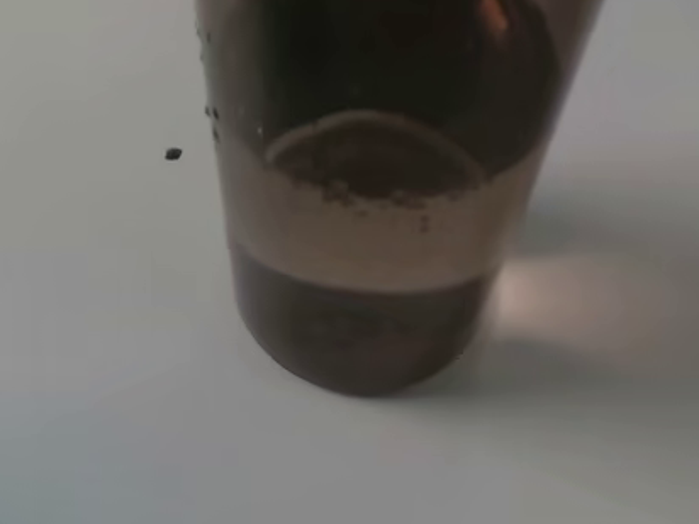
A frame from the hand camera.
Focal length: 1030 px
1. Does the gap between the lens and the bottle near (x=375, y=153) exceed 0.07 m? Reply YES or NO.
YES
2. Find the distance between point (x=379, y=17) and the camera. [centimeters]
13.6
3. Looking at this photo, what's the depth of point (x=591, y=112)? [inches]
11.2
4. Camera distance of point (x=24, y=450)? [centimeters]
22.7
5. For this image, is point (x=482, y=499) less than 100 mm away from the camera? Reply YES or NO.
NO
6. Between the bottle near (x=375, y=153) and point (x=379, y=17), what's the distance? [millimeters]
28
